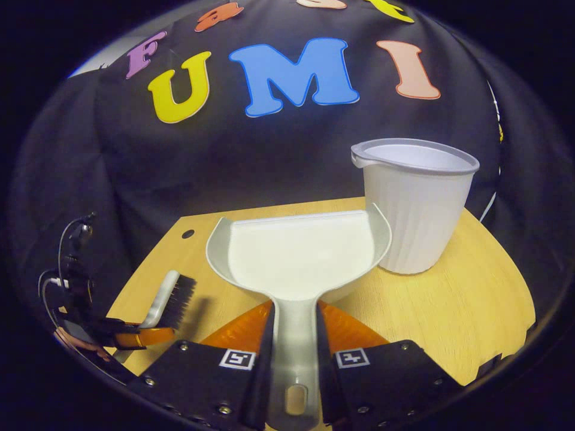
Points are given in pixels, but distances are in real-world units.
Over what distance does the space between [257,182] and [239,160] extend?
10.0 centimetres

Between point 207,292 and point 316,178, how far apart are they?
0.458m

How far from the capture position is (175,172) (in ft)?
1.966

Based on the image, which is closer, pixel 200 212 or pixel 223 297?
pixel 223 297

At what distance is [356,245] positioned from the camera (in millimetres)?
187

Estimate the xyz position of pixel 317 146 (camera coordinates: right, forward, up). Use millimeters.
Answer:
(84, 517, 227)

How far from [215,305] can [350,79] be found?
722mm

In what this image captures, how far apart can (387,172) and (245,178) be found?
0.459 meters

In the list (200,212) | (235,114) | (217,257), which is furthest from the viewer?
(200,212)

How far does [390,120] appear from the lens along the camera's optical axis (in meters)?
0.451

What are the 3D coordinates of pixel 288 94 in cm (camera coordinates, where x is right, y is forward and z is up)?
(-0.2, 44.2, 38.8)

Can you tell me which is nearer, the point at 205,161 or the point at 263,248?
the point at 263,248

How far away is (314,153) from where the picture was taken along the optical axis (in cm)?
52.8

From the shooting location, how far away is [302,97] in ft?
1.455

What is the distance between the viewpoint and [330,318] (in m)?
0.107

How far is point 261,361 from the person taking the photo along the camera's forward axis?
6.6 centimetres

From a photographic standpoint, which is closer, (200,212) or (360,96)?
(360,96)

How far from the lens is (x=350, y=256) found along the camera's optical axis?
0.180 metres

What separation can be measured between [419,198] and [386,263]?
0.551 feet

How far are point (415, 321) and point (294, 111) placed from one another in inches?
24.31

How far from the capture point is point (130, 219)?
28.88 inches

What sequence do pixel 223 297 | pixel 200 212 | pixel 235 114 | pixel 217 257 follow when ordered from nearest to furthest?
pixel 217 257 < pixel 223 297 < pixel 235 114 < pixel 200 212

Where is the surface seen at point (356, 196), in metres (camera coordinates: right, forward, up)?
(0.219, 0.577, 0.071)
